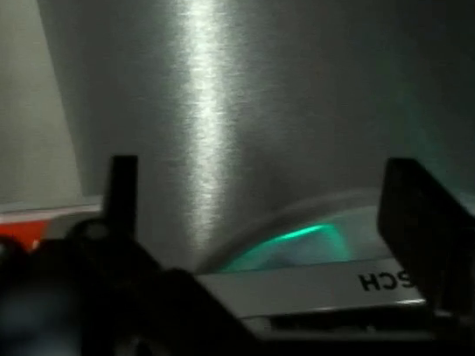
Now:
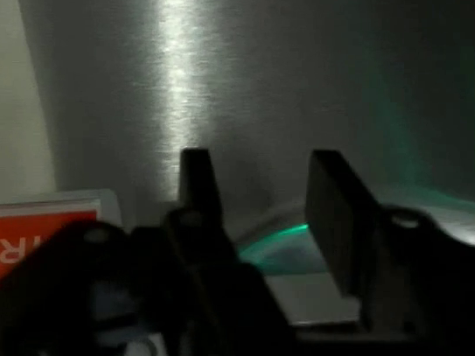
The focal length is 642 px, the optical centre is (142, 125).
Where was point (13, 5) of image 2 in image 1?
[31, 32]
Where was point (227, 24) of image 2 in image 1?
[234, 41]
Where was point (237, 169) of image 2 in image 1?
[241, 174]
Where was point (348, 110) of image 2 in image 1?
[350, 117]
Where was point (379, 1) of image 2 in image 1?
[382, 15]
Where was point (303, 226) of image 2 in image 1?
[303, 225]
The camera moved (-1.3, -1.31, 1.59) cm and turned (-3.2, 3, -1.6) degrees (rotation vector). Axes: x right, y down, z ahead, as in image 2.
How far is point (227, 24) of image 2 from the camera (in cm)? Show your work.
Same point in image 1: (234, 41)
Lens distortion: small
With the camera's turn undone = (234, 41) rotated by (3.2, -3, 1.6) degrees = (203, 7)
Disparity in x = 203 - 227 = -24 px
Pixels from centre = 203 - 142 = 61 px
Depth = (focal length * move right - pixels from centre * move ahead) / disparity = (642 * (-1.3) - 61 * 1.59) / (-24) = (-834.6 - 96.99) / (-24) = -931.59 / (-24) = 38.8 cm
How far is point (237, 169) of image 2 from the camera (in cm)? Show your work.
Same point in image 1: (241, 174)
Lens distortion: small
With the camera's turn undone = (241, 174) rotated by (3.2, -3, 1.6) degrees = (206, 140)
Disparity in x = 206 - 237 = -31 px
Pixels from centre = 206 - 142 = 64 px
Depth = (focal length * move right - pixels from centre * move ahead) / disparity = (642 * (-1.3) - 64 * 1.59) / (-31) = (-834.6 - 101.76) / (-31) = -936.36 / (-31) = 30.2 cm
